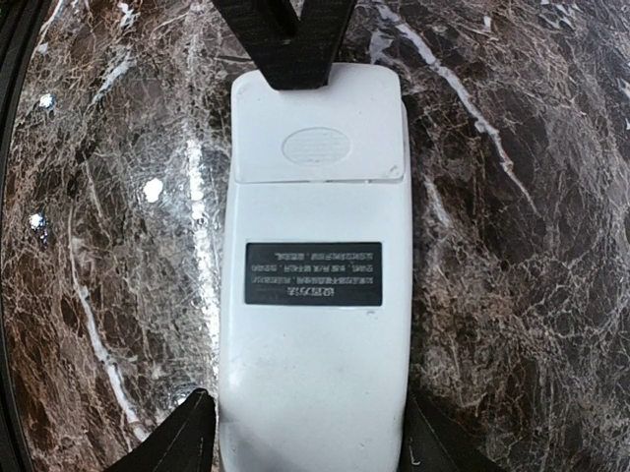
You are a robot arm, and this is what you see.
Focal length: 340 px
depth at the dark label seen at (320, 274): 8.8 centimeters
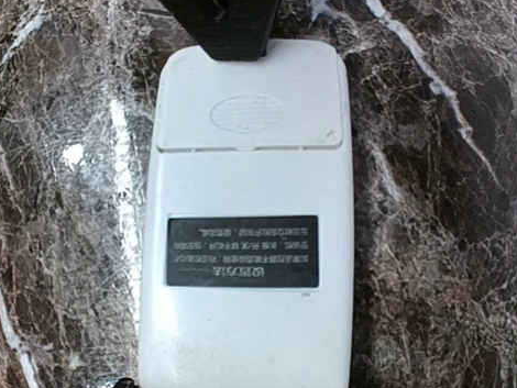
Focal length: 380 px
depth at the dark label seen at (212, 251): 9.0 centimeters
